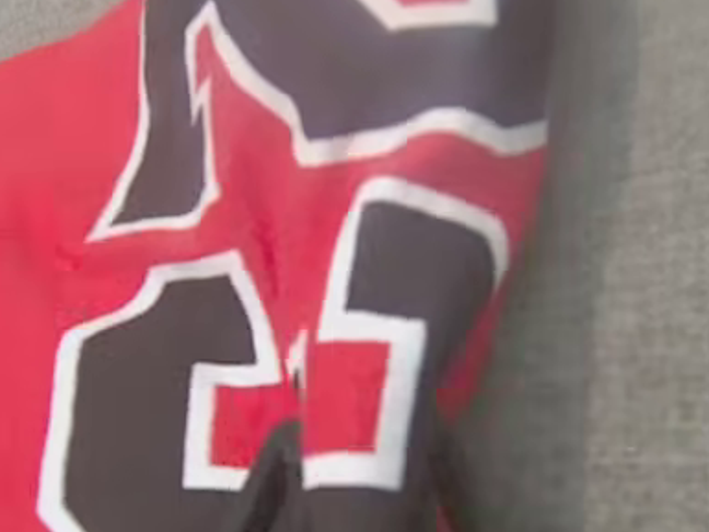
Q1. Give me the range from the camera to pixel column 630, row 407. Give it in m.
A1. 0.096 m.

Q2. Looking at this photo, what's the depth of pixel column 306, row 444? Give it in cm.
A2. 8.0 cm.

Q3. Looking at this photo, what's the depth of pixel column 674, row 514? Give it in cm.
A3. 8.9 cm.

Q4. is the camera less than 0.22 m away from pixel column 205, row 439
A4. Yes.

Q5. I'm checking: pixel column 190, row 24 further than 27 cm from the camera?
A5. No.

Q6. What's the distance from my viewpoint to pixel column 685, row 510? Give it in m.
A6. 0.089 m.

